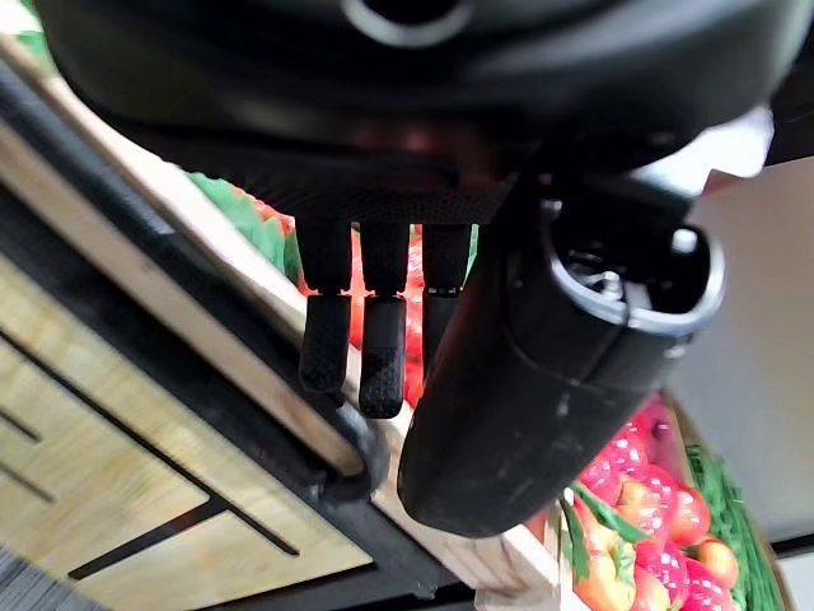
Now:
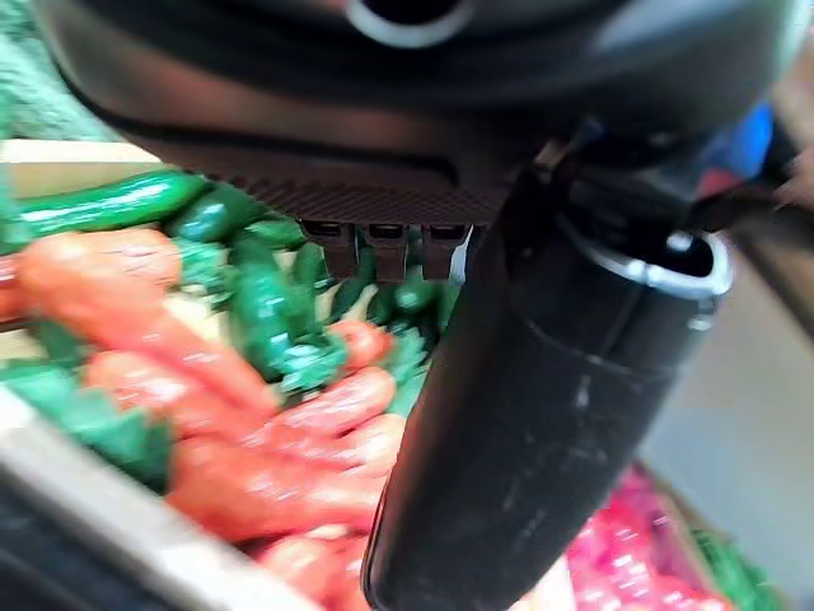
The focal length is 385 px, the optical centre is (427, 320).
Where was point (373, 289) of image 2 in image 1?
hidden
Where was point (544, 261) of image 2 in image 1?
on the gripper
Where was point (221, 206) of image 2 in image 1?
hidden
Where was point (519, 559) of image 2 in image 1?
on the gripper
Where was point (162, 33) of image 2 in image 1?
on the gripper
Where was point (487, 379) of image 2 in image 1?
on the gripper
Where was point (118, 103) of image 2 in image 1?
on the gripper
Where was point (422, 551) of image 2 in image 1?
on the gripper
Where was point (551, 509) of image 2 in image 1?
on the gripper
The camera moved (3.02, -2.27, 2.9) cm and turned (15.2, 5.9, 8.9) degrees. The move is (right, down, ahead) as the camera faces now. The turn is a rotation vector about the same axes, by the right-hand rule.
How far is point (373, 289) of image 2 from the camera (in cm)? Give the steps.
Same point in image 1: hidden, so can't triangulate
Estimated depth ≈ 41.3 cm
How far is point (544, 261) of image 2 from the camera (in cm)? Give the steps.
Same point in image 1: it moves with the camera, so can't triangulate
Estimated depth ≈ 5.0 cm
